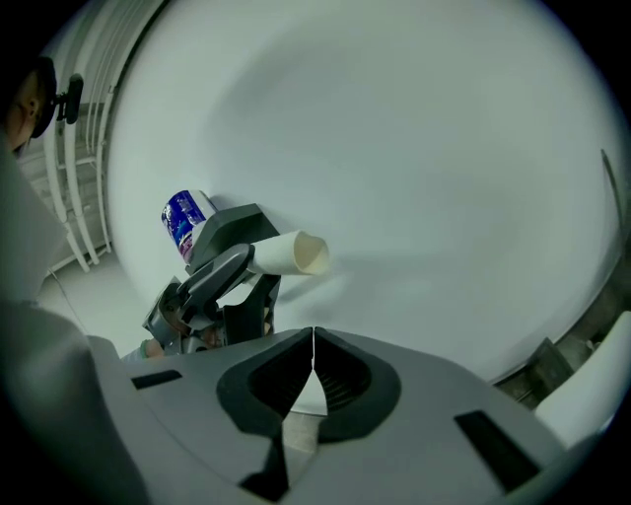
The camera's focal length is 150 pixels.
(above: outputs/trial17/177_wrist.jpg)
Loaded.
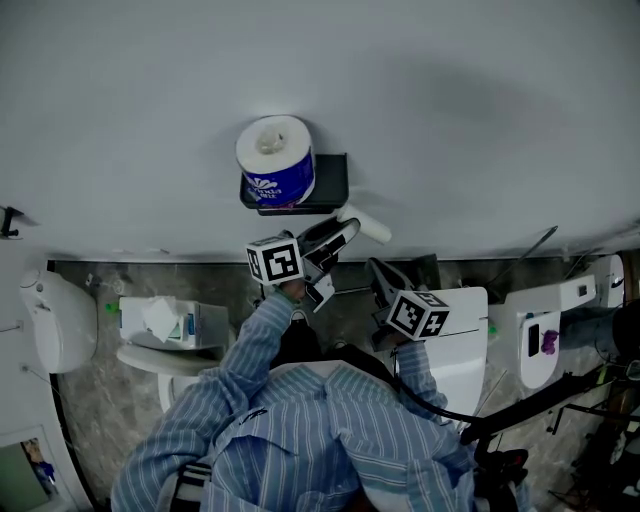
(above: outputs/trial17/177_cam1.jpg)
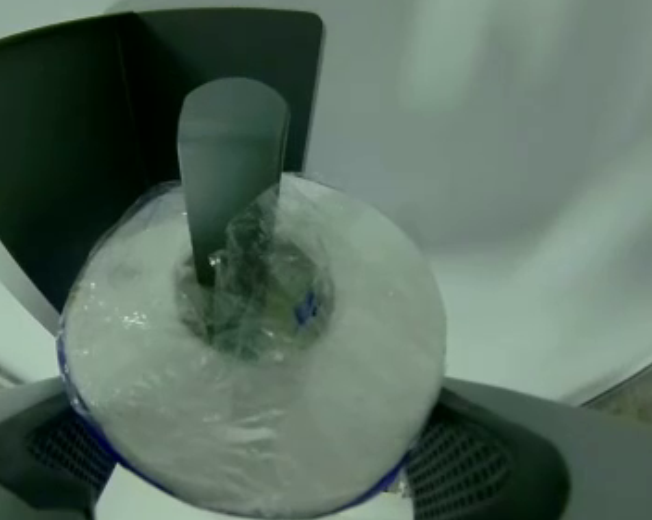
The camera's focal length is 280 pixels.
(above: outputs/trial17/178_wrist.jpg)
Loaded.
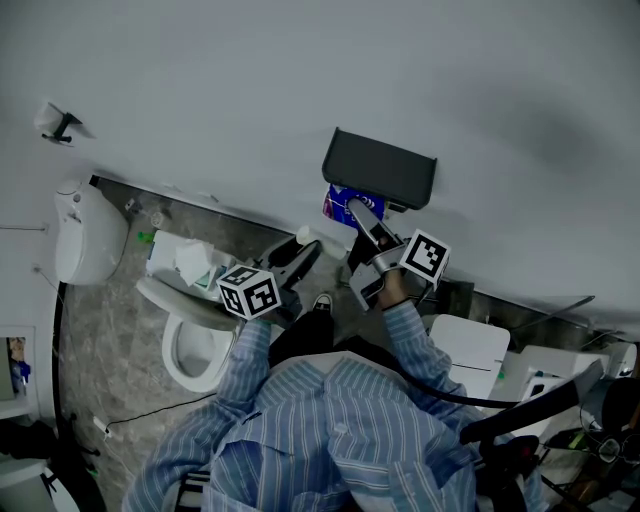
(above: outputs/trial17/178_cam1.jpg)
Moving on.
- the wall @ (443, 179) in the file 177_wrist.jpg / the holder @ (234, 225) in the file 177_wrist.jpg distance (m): 0.298
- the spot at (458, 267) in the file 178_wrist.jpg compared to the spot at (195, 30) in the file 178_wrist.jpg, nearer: spot at (195, 30) in the file 178_wrist.jpg
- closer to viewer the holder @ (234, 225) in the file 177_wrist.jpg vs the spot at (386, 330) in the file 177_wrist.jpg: holder @ (234, 225) in the file 177_wrist.jpg
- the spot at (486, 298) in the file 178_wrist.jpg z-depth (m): 0.218
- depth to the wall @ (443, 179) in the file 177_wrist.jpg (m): 0.147
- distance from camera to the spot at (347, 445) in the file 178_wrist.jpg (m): 0.070
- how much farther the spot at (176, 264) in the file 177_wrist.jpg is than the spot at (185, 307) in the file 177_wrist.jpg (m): 0.279
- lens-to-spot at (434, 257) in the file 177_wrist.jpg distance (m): 0.190
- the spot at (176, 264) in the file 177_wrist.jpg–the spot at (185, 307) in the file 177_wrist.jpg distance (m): 0.437
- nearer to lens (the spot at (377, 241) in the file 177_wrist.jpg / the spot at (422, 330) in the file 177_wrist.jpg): spot at (377, 241) in the file 177_wrist.jpg
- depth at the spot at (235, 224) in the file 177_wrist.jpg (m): 0.203
